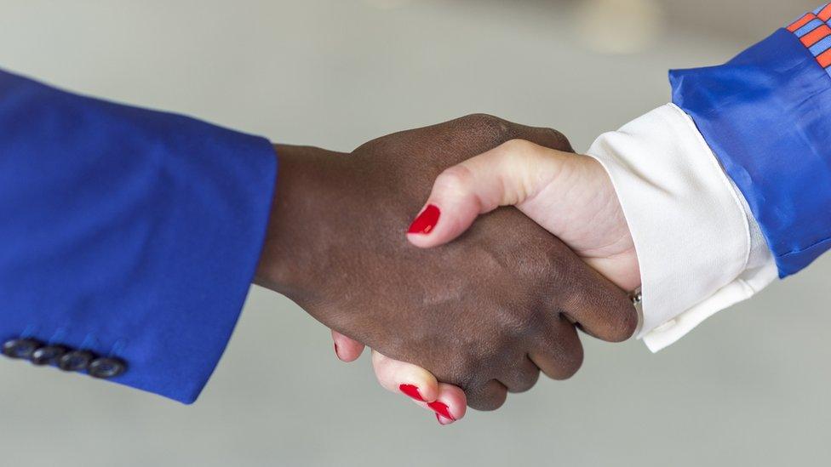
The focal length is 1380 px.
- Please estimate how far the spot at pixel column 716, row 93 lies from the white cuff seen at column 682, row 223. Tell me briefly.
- It's about 55 millimetres.
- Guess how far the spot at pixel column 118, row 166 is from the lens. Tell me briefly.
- Close to 468 millimetres.
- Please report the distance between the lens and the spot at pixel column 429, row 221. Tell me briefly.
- Somewhere near 526 millimetres.
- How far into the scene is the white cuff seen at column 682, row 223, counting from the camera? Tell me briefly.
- I'd say 555 millimetres.
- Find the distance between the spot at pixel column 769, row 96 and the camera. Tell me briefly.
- Its depth is about 551 millimetres.
